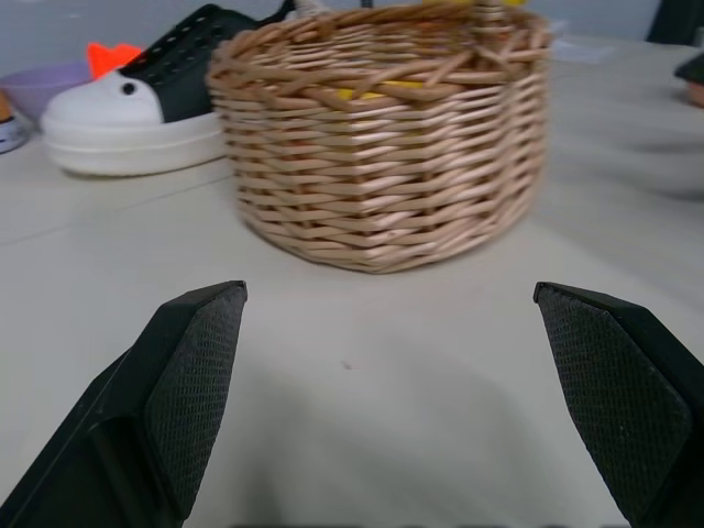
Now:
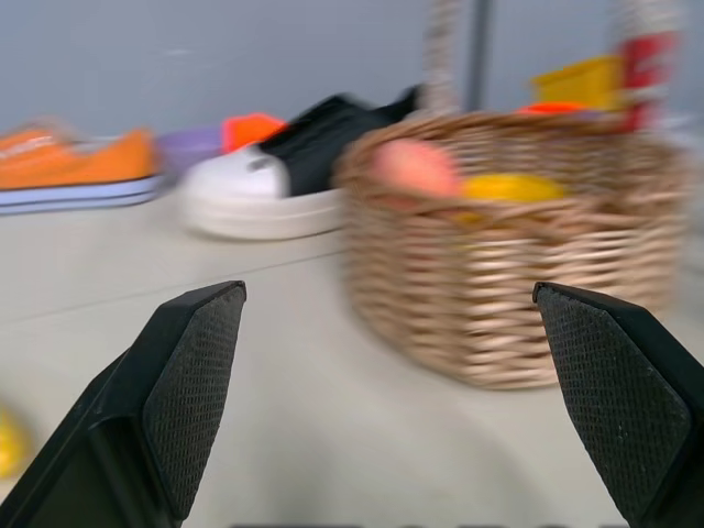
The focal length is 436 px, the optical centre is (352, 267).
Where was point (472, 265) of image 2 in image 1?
[350, 141]
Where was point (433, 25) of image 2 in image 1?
out of view
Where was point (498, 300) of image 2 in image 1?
[383, 176]
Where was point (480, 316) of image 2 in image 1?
[368, 194]
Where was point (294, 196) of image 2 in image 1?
[174, 121]
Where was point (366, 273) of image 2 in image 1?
[251, 176]
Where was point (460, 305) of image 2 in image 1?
[346, 187]
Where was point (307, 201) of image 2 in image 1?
[189, 126]
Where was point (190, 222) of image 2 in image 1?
[59, 164]
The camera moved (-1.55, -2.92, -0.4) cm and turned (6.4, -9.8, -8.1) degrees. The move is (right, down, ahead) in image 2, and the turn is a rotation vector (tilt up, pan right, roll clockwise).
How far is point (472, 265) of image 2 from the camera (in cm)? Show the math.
Same point in image 1: (350, 141)
Lens distortion: small
With the camera's turn undone = (350, 141) rotated by (-6.4, 9.8, 8.1) degrees = (439, 197)
Disparity in y = 197 - 265 = -68 px
Pixels from centre = 197 - 267 = -70 px
Depth = (focal length × move down - pixels from centre × move ahead) / disparity = (436 × (-2.92) - (-70) × (-0.4)) / (-68) = (-1273.12 - 28) / (-68) = -1301.12 / (-68) = 19.1 cm
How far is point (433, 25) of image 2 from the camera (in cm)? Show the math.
Same point in image 1: out of view, so can't triangulate
Depth by eye ≈ 29.9 cm
